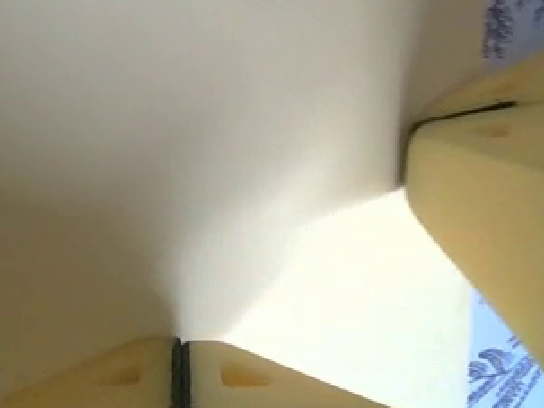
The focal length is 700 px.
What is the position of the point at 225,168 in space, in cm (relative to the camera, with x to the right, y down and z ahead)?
(-0.6, -0.5, 9.2)

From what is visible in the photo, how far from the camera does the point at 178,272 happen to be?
0.306 feet

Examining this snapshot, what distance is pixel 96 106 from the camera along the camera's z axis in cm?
7.5

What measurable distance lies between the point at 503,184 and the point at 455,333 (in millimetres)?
64

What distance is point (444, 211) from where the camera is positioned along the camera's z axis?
111 mm

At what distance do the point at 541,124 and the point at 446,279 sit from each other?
0.162 feet

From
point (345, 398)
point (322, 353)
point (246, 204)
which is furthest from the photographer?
point (322, 353)

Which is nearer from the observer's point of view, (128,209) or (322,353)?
(128,209)

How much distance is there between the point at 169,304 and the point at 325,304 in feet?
0.11

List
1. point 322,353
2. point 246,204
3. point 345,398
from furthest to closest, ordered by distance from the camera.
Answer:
point 322,353
point 246,204
point 345,398

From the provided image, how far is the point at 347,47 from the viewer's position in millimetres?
98

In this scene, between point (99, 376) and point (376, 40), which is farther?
point (376, 40)

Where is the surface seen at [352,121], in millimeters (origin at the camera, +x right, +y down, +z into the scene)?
(12, -12, 105)

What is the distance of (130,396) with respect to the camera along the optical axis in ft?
0.25

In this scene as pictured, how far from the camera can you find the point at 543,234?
9.4 cm

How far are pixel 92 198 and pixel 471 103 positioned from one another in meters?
0.06

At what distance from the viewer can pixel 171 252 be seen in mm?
91

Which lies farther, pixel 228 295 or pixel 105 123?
pixel 228 295

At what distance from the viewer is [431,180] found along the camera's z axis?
0.366 ft

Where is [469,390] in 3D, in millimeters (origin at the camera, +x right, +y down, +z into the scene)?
(43, 41, 171)

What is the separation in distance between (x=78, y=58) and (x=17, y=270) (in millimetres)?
25

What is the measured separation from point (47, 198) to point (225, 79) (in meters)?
0.03

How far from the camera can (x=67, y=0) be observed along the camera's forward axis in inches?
2.67
